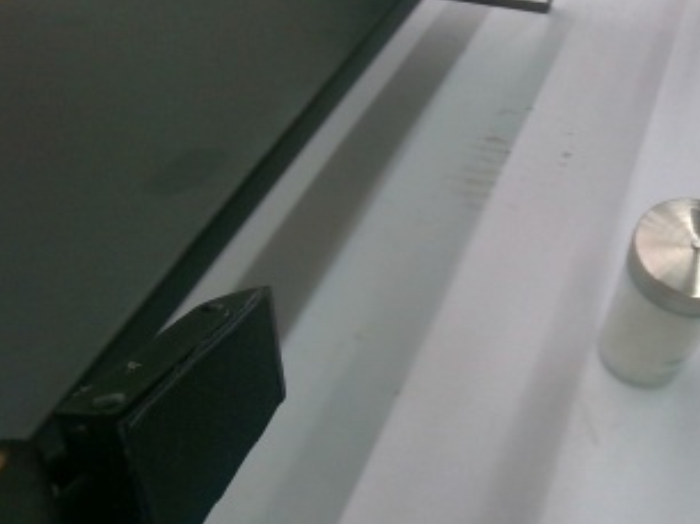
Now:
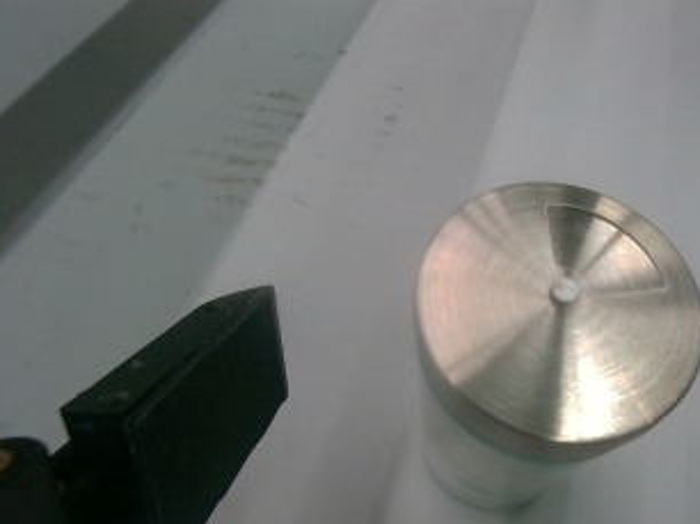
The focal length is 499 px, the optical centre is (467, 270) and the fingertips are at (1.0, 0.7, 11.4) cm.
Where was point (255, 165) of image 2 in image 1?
[483, 184]
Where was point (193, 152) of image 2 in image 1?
[444, 176]
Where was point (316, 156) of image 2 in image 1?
[521, 179]
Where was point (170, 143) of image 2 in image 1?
[427, 169]
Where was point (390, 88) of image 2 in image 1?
[564, 133]
